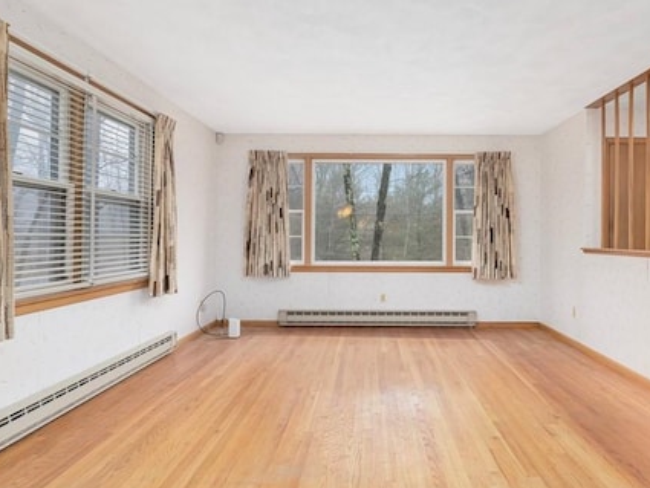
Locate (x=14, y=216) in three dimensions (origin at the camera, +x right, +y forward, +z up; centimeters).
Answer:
(-171, 255, 16)

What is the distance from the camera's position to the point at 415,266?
5178mm

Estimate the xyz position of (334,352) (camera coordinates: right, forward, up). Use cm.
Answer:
(11, 411, -107)

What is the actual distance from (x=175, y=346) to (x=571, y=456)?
356 cm

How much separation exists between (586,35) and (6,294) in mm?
3653

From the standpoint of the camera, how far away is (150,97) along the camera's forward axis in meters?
3.93

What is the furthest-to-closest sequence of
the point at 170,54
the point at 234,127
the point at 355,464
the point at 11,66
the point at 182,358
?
the point at 234,127
the point at 182,358
the point at 170,54
the point at 11,66
the point at 355,464

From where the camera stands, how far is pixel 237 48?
9.63 ft

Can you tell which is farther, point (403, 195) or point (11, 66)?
point (403, 195)

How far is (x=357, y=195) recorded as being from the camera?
537 cm

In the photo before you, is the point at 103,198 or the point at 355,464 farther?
the point at 103,198

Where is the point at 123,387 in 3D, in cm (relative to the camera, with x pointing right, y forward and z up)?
(-147, 330, -107)

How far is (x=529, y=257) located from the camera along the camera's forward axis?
4971 mm

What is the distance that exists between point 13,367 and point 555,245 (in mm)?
4916

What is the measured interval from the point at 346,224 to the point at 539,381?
3.00 meters

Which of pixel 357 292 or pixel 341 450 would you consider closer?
pixel 341 450

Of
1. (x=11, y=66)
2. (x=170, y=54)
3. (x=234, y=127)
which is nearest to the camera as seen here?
(x=11, y=66)

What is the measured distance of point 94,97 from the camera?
127 inches

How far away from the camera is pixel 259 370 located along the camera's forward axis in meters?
3.60

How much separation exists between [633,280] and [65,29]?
4.50m

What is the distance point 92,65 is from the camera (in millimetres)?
3164

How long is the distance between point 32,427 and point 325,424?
65.0 inches

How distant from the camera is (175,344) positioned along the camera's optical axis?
427 centimetres
